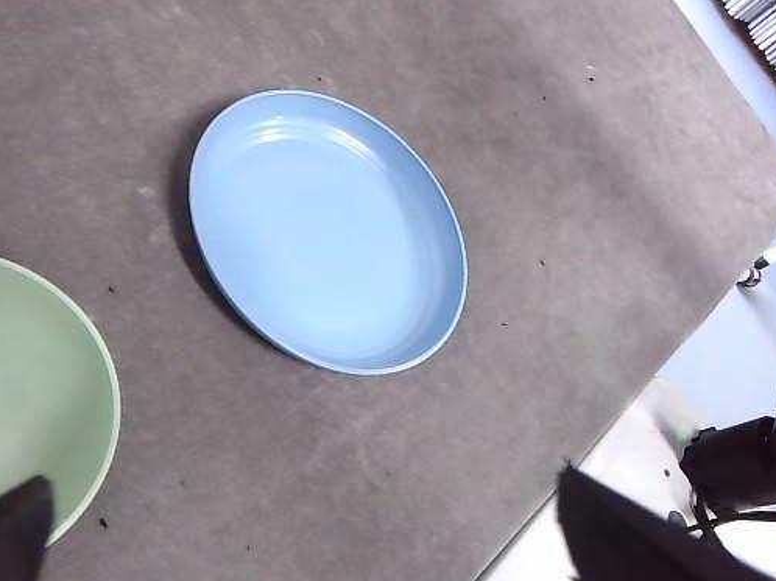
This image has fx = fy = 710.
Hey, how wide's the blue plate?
7.8 inches.
